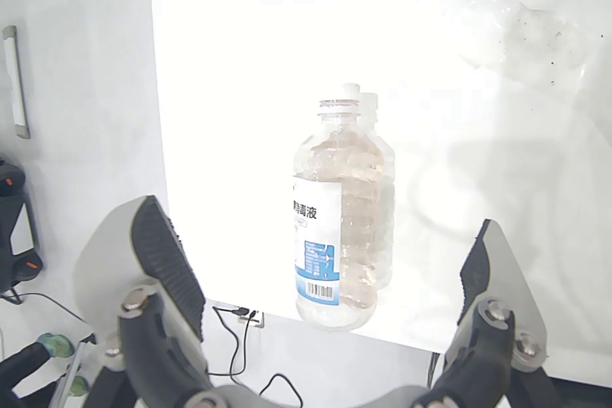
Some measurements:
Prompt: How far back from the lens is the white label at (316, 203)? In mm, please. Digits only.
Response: 211

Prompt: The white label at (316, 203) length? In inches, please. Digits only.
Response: 3.4

